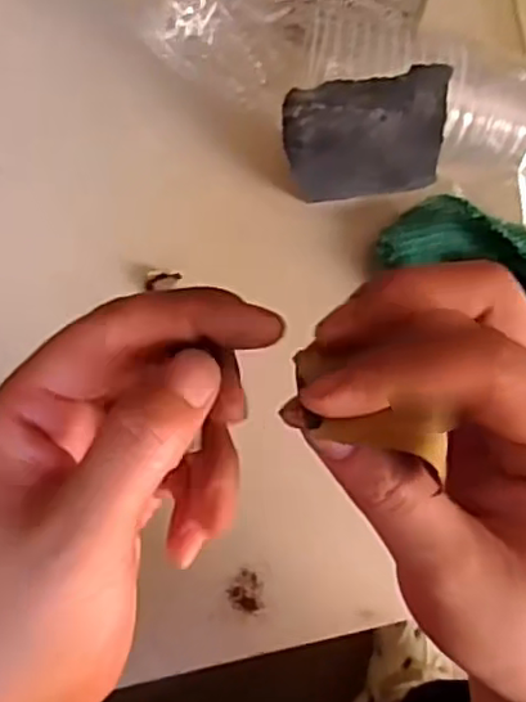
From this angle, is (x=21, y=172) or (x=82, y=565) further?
(x=21, y=172)

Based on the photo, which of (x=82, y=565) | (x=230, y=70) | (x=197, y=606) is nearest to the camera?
(x=82, y=565)

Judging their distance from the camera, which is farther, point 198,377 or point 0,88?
point 0,88

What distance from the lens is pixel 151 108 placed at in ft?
1.538

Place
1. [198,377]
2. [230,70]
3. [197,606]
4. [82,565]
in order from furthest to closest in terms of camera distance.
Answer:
1. [230,70]
2. [197,606]
3. [198,377]
4. [82,565]

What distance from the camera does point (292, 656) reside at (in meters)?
0.799

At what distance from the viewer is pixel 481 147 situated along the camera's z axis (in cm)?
46.1

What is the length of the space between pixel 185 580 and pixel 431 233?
24.3cm

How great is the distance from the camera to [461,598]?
0.213 m

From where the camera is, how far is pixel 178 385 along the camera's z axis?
0.653 ft

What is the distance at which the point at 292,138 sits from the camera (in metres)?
0.445

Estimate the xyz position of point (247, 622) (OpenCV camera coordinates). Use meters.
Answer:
(-0.009, 0.154, 0.422)

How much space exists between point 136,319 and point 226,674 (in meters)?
0.623

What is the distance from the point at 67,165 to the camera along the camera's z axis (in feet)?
1.509

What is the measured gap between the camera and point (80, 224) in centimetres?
45.8

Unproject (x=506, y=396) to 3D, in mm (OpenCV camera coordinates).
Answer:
(59, 12, 199)

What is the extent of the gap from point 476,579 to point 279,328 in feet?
0.284

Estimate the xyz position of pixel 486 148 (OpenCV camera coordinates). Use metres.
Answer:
(0.120, -0.108, 0.461)

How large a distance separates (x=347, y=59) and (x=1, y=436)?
12.30 inches

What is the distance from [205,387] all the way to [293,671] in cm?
68.4

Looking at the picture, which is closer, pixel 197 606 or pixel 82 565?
pixel 82 565

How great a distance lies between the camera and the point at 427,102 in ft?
1.413

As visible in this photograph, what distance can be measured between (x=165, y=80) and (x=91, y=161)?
6.4cm
